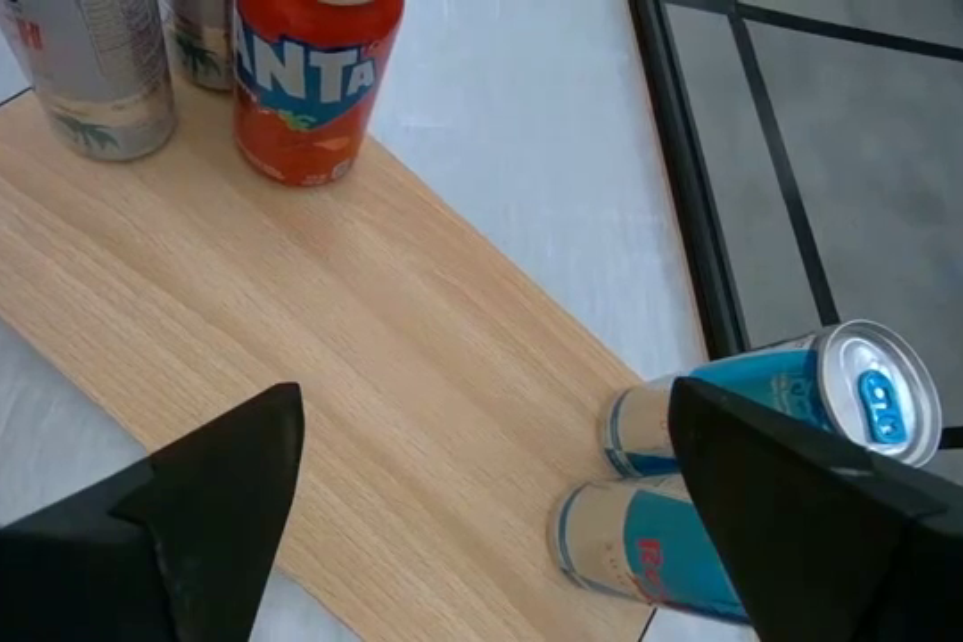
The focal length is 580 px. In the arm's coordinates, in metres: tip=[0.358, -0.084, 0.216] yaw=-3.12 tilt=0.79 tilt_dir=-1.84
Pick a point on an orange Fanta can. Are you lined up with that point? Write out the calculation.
Orange Fanta can: pixel (311, 43)
Going straight down, the gripper lands at: (346, 500)
Error right in the image ≈ -0.039 m
Error up in the image ≈ 0.148 m
Image right, in the arm's axes = (cos(yaw), sin(yaw)) = (cos(-3.12), sin(-3.12)) = (-1.000, -0.022)
Image up, in the arm's axes = (-sin(yaw), cos(yaw)) = (0.022, -1.000)
Move = error right · image right + error up · image up = -0.039 · (-1.000, -0.022) + 0.148 · (0.022, -1.000) = (0.042, -0.147) m
New position = tip + move = (0.358, -0.084) + (0.042, -0.147) = (0.400, -0.231) m
Length of the move = √(0.042² + (-0.147)²) = 0.153 m
Lined up (within 0.02 m)? 0.153 ≥ 0.02, so no
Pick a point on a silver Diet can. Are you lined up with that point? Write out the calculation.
Silver Diet can: pixel (842, 377)
Going straight down, the gripper lands at: (346, 500)
Error right in the image ≈ 0.149 m
Error up in the image ≈ 0.034 m
Image right, in the arm's axes = (cos(yaw), sin(yaw)) = (cos(-3.12), sin(-3.12)) = (-1.000, -0.022)
Image up, in the arm's axes = (-sin(yaw), cos(yaw)) = (0.022, -1.000)
Move = error right · image right + error up · image up = 0.149 · (-1.000, -0.022) + 0.034 · (0.022, -1.000) = (-0.148, -0.037) m
New position = tip + move = (0.358, -0.084) + (-0.148, -0.037) = (0.210, -0.121) m
Length of the move = √((-0.148)² + (-0.037)²) = 0.153 m
Lined up (within 0.02 m)? 0.153 ≥ 0.02, so no
